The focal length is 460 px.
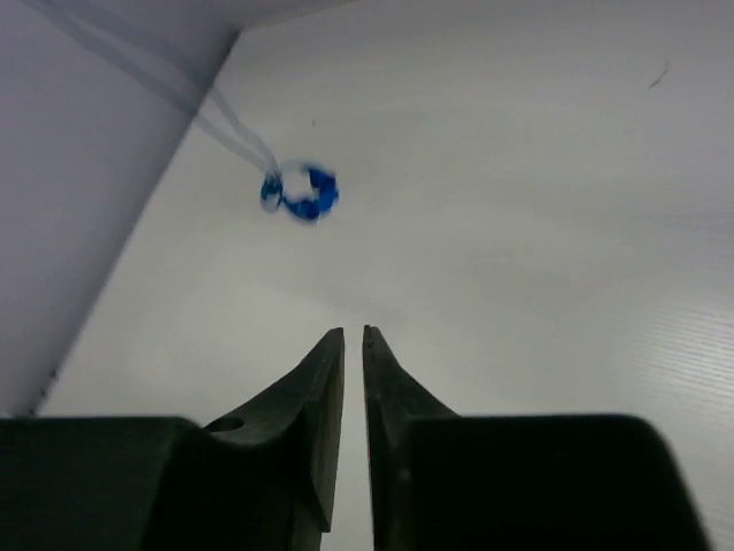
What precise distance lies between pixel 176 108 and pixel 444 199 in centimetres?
59.2

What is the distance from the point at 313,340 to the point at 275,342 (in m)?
0.05

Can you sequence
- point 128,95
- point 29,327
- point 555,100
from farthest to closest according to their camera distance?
point 128,95
point 29,327
point 555,100

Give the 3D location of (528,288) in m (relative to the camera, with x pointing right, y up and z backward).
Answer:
(0.118, -0.010, -0.331)

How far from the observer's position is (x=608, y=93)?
36.1 cm

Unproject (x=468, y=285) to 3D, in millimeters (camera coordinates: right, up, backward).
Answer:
(80, -8, -359)

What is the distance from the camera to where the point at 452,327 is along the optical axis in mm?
351

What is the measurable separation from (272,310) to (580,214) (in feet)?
0.97

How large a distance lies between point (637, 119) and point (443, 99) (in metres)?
0.18

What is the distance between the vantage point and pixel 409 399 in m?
0.09

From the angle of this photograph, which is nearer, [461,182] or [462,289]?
[462,289]

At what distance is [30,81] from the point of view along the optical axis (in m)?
0.62

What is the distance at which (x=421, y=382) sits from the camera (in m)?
0.35

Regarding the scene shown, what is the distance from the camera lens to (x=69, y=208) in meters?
0.69

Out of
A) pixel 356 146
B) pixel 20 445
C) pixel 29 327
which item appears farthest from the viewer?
pixel 29 327

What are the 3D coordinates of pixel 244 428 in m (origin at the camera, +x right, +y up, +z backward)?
(-0.019, -0.024, -0.071)

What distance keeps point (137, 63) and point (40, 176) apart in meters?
0.23

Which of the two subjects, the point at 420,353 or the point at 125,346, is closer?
the point at 420,353

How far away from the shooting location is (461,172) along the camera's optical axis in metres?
0.41

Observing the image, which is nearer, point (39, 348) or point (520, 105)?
point (520, 105)

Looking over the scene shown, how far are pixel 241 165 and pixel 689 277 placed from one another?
20.22 inches

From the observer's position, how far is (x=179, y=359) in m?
0.51

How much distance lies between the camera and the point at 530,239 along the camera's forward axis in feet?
1.14
